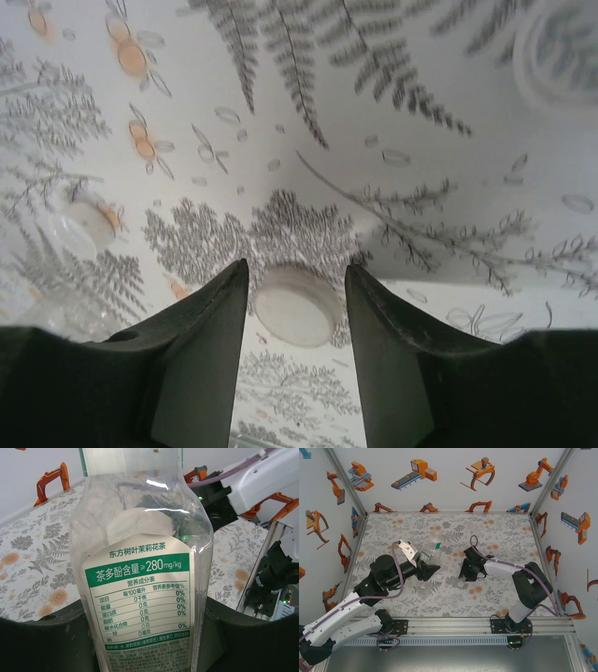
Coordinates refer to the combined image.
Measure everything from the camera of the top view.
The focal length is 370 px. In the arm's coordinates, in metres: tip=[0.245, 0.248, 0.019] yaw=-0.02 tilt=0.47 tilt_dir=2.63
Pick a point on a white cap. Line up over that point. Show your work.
White cap: pixel (297, 305)
Spot straight below the gripper: (304, 256)
Gap right in the image ≈ 0.002 m
Gap up in the image ≈ -0.017 m
Image right, in the arm's axes = (cos(yaw), sin(yaw)) = (cos(-0.02), sin(-0.02)) = (1.000, -0.020)
Image up, in the arm's axes = (-sin(yaw), cos(yaw)) = (0.020, 1.000)
Move = gap right * image right + gap up * image up = 0.002 * (1.000, -0.020) + (-0.017) * (0.020, 1.000) = (0.002, -0.017) m
Goal = tip + move = (0.245, 0.248) + (0.002, -0.017) = (0.247, 0.231) m
Distance to move = sqrt(0.002^2 + (-0.017)^2) = 0.017 m
Lined up to begin with (within 0.02 m)? 0.017 < 0.02, so yes
